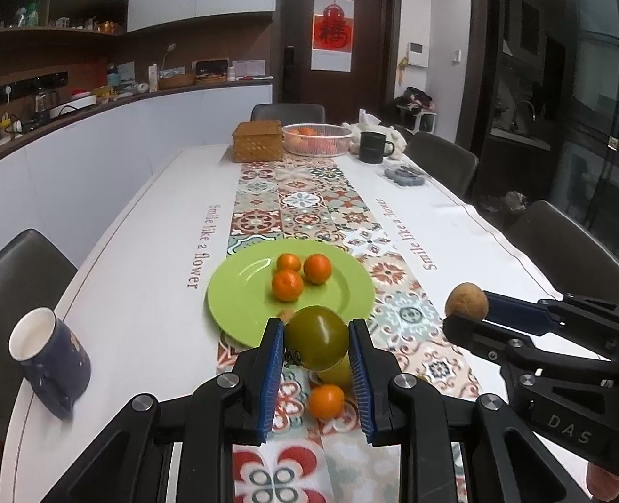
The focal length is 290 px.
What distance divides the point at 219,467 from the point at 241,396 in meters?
0.028

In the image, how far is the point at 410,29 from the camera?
68.85 inches

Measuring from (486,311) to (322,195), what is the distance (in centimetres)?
56.2

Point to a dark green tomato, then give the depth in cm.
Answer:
(317, 339), 10.7 cm

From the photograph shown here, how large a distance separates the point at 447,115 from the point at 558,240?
1763 millimetres

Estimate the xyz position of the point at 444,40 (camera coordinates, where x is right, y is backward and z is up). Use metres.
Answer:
(1.026, -1.612, 1.637)

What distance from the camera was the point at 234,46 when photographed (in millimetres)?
1696

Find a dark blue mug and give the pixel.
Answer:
(51, 362)

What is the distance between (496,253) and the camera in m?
0.505

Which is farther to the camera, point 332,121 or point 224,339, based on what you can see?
point 332,121

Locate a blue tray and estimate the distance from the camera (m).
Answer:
(404, 176), 0.769 m

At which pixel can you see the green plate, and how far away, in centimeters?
(244, 291), 39.3 centimeters

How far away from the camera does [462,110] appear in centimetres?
162.0

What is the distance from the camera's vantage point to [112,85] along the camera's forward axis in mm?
1584

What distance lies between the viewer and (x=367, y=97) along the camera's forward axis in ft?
7.350

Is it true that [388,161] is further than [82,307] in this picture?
Yes

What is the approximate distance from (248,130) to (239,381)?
960 millimetres

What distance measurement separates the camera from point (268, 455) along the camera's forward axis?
8.55 inches

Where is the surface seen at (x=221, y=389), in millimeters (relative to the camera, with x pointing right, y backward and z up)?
(-24, -71, -38)

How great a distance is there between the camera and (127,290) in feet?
1.280

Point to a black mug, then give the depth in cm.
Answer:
(373, 147), 89.7 cm

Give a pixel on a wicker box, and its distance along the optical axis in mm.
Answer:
(257, 141), 858 mm
